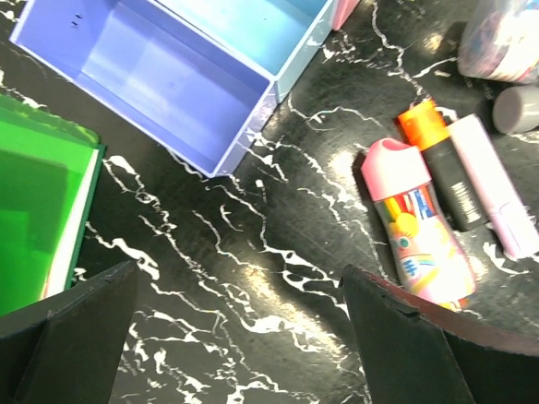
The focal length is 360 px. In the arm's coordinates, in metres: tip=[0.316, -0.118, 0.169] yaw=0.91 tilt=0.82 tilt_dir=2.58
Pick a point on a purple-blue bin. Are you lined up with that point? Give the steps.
Purple-blue bin: pixel (197, 99)
Spot straight below the gripper: (262, 238)
Offset right in the picture ~ -0.055 m
Offset up in the picture ~ 0.117 m
Picture right, in the arm's axes = (cos(yaw), sin(yaw)) = (cos(0.91), sin(0.91)) = (0.614, 0.790)
Picture up, in the arm's axes = (-sin(yaw), cos(yaw)) = (-0.790, 0.614)
Move = offset right * picture right + offset up * picture up = -0.055 * (0.614, 0.790) + 0.117 * (-0.790, 0.614) = (-0.126, 0.028) m
New position = tip + move = (0.316, -0.118) + (-0.126, 0.028) = (0.190, -0.090) m
Length of the move = sqrt((-0.126)**2 + 0.028**2) = 0.129 m
Lined up (within 0.02 m)? 0.129 >= 0.02, so no
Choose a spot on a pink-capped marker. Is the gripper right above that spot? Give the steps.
Pink-capped marker: pixel (515, 230)
Spot straight below the gripper: (262, 238)
Offset right in the picture ~ 0.192 m
Offset up in the picture ~ 0.012 m
Picture right, in the arm's axes = (cos(yaw), sin(yaw)) = (cos(0.91), sin(0.91)) = (0.614, 0.790)
Picture up, in the arm's axes = (-sin(yaw), cos(yaw)) = (-0.790, 0.614)
Move = offset right * picture right + offset up * picture up = 0.192 * (0.614, 0.790) + 0.012 * (-0.790, 0.614) = (0.108, 0.159) m
New position = tip + move = (0.316, -0.118) + (0.108, 0.159) = (0.424, 0.041) m
Length of the move = sqrt(0.108**2 + 0.159**2) = 0.192 m
Lined up (within 0.02 m)? 0.192 >= 0.02, so no
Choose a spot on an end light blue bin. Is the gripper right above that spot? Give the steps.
End light blue bin: pixel (279, 34)
Spot straight below the gripper: (262, 238)
Offset right in the picture ~ 0.012 m
Offset up in the picture ~ 0.166 m
Picture right, in the arm's axes = (cos(yaw), sin(yaw)) = (cos(0.91), sin(0.91)) = (0.614, 0.790)
Picture up, in the arm's axes = (-sin(yaw), cos(yaw)) = (-0.790, 0.614)
Move = offset right * picture right + offset up * picture up = 0.012 * (0.614, 0.790) + 0.166 * (-0.790, 0.614) = (-0.124, 0.111) m
New position = tip + move = (0.316, -0.118) + (-0.124, 0.111) = (0.192, -0.007) m
Length of the move = sqrt((-0.124)**2 + 0.111**2) = 0.166 m
Lined up (within 0.02 m)? 0.166 >= 0.02, so no
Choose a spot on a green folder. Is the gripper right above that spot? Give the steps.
Green folder: pixel (23, 165)
Spot straight below the gripper: (262, 238)
Offset right in the picture ~ -0.216 m
Offset up in the picture ~ 0.061 m
Picture right, in the arm's axes = (cos(yaw), sin(yaw)) = (cos(0.91), sin(0.91)) = (0.614, 0.790)
Picture up, in the arm's axes = (-sin(yaw), cos(yaw)) = (-0.790, 0.614)
Move = offset right * picture right + offset up * picture up = -0.216 * (0.614, 0.790) + 0.061 * (-0.790, 0.614) = (-0.181, -0.133) m
New position = tip + move = (0.316, -0.118) + (-0.181, -0.133) = (0.135, -0.251) m
Length of the move = sqrt((-0.181)**2 + (-0.133)**2) = 0.225 m
Lined up (within 0.02 m)? 0.225 >= 0.02, so no
